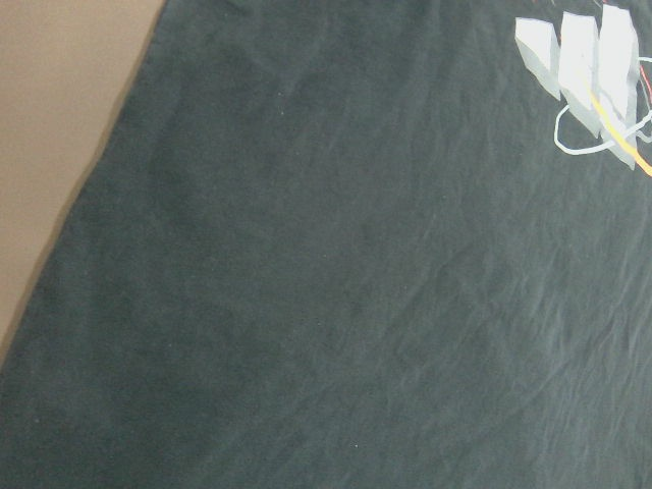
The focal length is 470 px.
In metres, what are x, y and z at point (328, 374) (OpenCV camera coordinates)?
(0.001, 0.070, 0.262)

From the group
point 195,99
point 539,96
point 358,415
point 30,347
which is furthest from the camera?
point 539,96

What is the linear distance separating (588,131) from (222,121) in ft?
0.94

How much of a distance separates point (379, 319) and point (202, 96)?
0.15 metres

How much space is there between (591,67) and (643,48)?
75 millimetres

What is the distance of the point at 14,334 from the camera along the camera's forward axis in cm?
19.4

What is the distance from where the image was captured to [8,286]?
19.4 cm

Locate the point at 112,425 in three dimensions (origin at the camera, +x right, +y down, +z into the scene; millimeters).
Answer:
(-96, 80, 212)

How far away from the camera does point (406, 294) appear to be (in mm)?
286

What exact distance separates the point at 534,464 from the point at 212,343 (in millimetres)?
262

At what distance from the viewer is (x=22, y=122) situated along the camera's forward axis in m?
0.19

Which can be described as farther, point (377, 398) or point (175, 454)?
point (377, 398)

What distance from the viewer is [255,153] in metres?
0.24

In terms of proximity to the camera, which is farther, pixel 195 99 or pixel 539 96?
pixel 539 96

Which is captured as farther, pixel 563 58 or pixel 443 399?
pixel 563 58

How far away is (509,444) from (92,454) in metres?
0.27

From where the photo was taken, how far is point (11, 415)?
194 millimetres

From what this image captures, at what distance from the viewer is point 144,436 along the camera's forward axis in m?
0.22

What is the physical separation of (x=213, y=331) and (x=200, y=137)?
0.09 meters

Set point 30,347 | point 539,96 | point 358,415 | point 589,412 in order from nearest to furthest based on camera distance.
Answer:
point 30,347 < point 358,415 < point 539,96 < point 589,412

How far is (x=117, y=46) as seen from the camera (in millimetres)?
209

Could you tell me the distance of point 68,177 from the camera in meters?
0.20

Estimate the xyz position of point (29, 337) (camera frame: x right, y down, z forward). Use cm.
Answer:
(-12.3, 3.8, 19.6)
